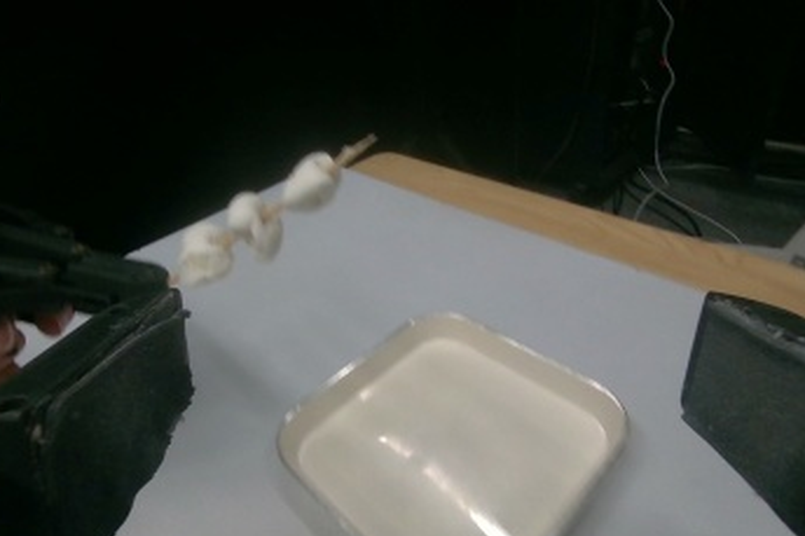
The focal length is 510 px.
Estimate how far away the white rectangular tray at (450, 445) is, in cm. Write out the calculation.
Physical span ≈ 14.9 cm
Edges: (339, 373), (566, 526)
Apparent span = √((566 - 339)² + (526 - 373)²) = 274 px
Distance = focal length × physical span / apparent span = 510 × 14.9 / 274 = 27.7 cm
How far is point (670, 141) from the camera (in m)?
1.757
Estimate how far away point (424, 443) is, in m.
0.286
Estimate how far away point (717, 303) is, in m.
0.081
